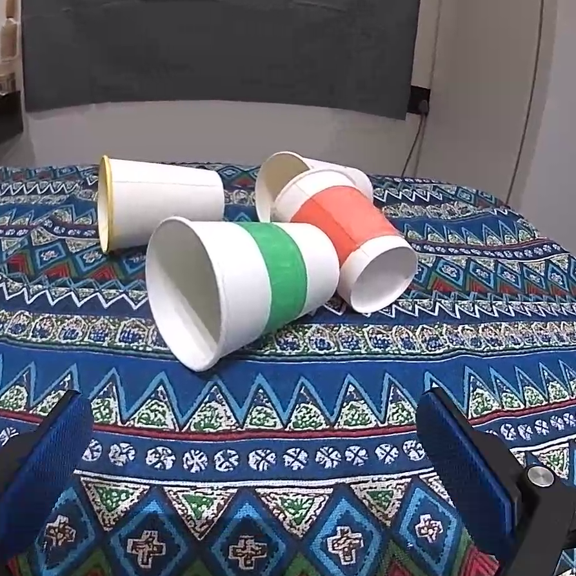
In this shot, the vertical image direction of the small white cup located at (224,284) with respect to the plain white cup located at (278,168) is down.
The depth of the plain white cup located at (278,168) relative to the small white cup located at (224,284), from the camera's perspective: farther.
